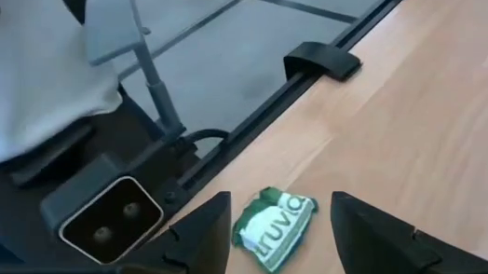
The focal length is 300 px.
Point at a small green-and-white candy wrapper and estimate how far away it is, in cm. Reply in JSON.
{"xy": [271, 225], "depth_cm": 16.4}
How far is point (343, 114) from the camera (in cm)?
21.9
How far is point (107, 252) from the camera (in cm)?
15.9
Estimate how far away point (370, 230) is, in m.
0.08
